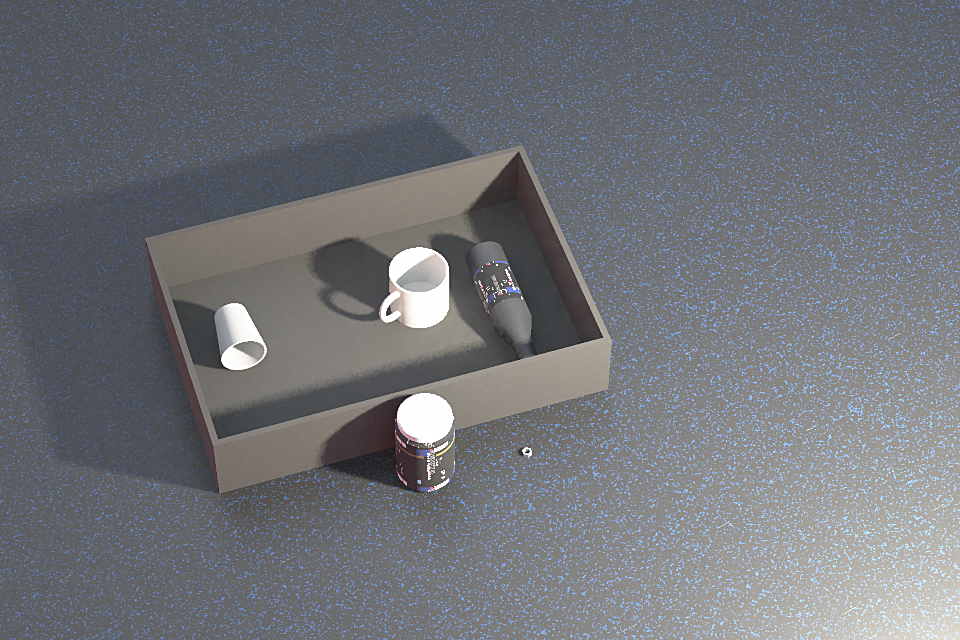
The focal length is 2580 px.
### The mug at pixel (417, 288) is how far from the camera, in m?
roughly 3.96 m

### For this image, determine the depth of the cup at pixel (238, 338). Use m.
roughly 3.82 m

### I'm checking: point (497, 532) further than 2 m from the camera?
yes

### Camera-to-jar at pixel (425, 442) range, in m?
roughly 3.64 m

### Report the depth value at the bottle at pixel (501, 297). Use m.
roughly 3.88 m

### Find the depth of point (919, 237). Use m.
roughly 4.04 m

